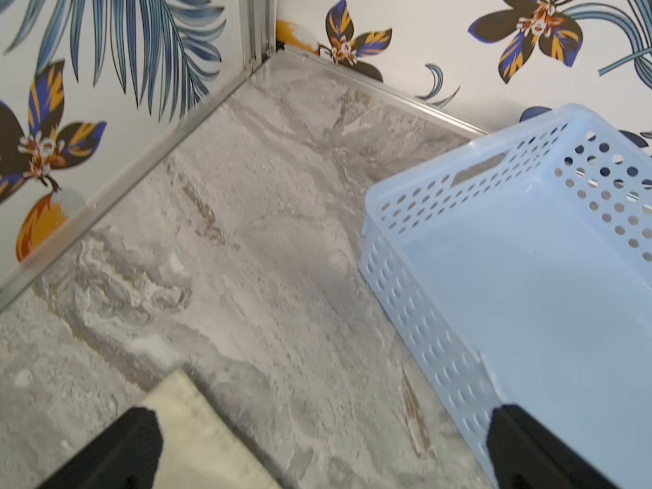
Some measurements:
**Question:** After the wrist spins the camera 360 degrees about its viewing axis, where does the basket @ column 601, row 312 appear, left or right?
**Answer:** Right.

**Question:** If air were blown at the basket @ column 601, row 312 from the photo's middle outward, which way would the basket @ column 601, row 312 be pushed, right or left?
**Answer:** Right.

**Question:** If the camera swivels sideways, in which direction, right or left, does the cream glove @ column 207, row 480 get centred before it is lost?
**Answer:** Left.

